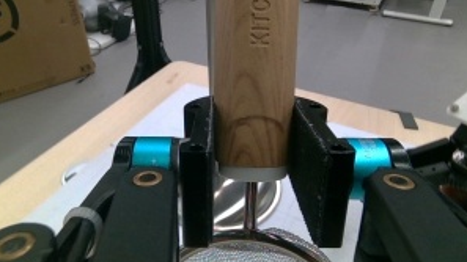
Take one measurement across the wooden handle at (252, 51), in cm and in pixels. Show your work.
Actual size ~ 2.1 cm
Edge pixels: (213, 51), (294, 51)
Size in pixels = 294 - 213 = 81 px
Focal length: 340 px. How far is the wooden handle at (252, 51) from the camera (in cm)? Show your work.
Depth = focal length * actual size / size in pixels = 340 * 2.1 / 81 = 8.8 cm
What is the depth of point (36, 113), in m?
1.64
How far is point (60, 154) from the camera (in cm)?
47.2
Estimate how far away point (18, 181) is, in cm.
43.6
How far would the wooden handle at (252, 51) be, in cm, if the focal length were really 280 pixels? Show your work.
Depth = focal length * actual size / size in pixels = 280 * 2.1 / 81 = 7.3 cm
